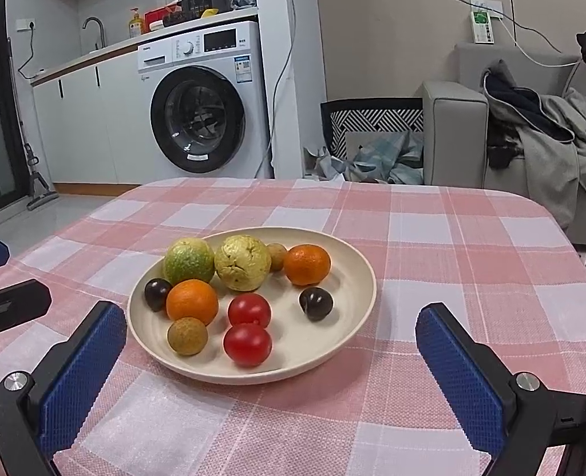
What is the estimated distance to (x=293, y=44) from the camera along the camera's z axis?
1242 mm

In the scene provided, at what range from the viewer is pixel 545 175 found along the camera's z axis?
897 mm

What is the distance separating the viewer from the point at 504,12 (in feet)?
4.164

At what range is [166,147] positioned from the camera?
1512 mm

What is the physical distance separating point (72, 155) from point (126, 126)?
2.022 ft

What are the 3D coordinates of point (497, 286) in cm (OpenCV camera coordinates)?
(18.4, 4.6, 27.4)

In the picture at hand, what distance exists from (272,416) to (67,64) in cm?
229.2

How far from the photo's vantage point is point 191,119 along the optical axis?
5.213 feet

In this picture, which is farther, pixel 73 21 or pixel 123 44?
pixel 73 21

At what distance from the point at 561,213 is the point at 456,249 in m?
0.933

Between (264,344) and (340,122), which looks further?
(340,122)

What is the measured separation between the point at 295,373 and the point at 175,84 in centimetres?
148.0

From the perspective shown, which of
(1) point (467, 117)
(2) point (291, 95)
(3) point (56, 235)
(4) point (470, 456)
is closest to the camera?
(4) point (470, 456)

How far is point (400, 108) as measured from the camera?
1687mm

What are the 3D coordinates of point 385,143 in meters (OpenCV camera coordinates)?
(0.491, -0.490, 1.753)

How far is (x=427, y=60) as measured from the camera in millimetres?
1538

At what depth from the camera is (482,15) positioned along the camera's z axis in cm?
129.6

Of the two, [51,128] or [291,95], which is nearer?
[291,95]

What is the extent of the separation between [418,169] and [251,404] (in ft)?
5.460

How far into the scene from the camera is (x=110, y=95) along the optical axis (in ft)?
5.286

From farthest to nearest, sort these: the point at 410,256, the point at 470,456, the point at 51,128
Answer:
the point at 51,128, the point at 410,256, the point at 470,456

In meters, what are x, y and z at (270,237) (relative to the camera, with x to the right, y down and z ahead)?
(-0.022, -0.001, 0.357)

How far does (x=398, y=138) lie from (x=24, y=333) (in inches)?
70.83
